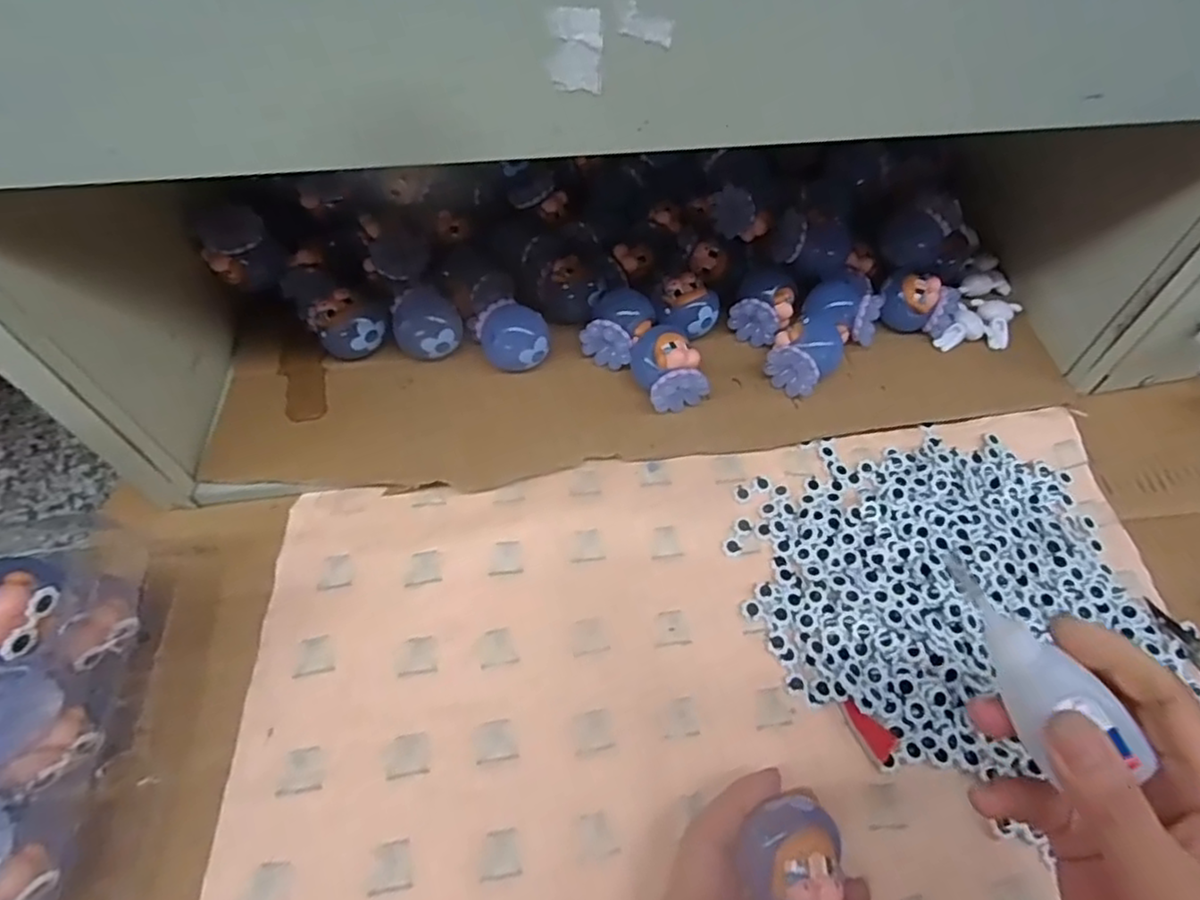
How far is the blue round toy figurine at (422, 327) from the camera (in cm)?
43.6
